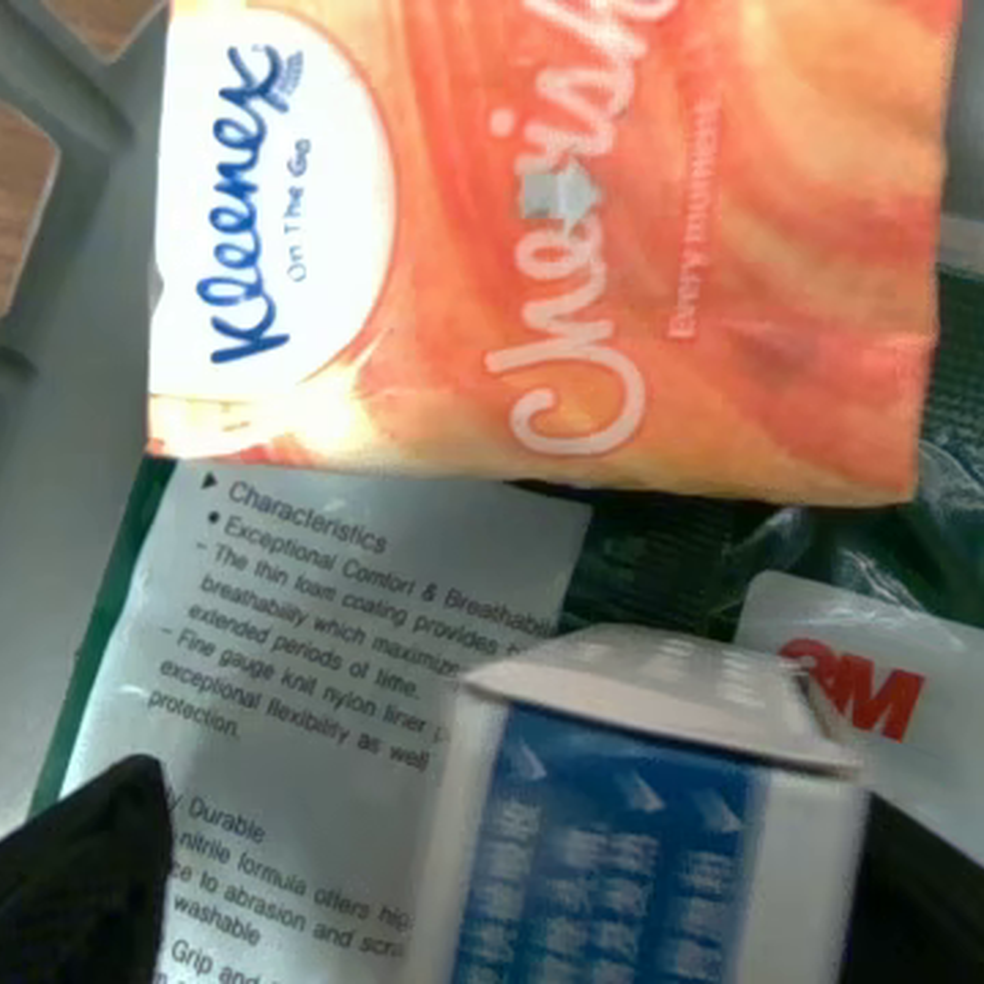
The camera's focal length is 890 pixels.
How far past the fingertips, in the pointing direction, is the orange pack near (548, 220)?
A. 4.9 centimeters
B. 1.1 centimeters
C. 2.3 centimeters
D. 10.2 centimeters
B.
In this wrist-cam shot, should you move up or down to point straight at the orange pack near (548, 220)?
A. up
B. down
A.
L/R offset to the orange pack near (548, 220) from the tips?
right 0.8 centimeters
